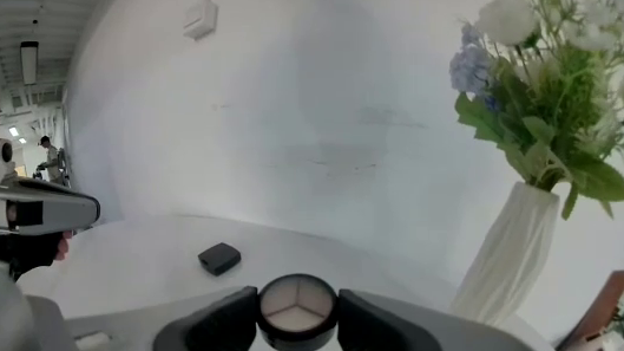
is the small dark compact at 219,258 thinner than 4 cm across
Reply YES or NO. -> NO
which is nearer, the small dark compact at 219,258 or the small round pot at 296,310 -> The small round pot sits closer.
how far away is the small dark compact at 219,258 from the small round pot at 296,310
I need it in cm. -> Roughly 26.9 cm.
